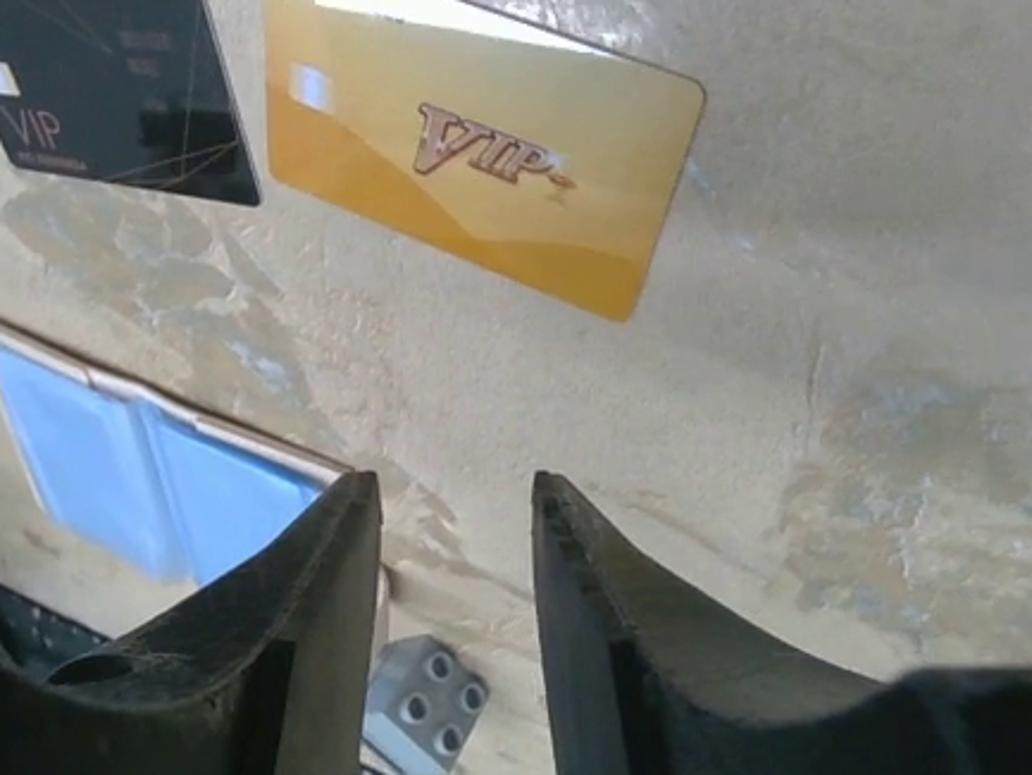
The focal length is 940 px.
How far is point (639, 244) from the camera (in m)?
0.174
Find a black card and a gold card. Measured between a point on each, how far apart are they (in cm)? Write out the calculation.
Black card: at (94, 67), depth ≈ 21.1 cm
Gold card: at (518, 146), depth ≈ 17.2 cm
Gap in the image plane ≈ 9.8 cm
Depth gap = 21.1 − 17.2 = 3.9 cm
Distance = √(gap in the image plane² + depth gap²) = √(9.8² + 3.9²) = 10.5 cm
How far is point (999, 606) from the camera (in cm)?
18.9
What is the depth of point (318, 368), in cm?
24.5
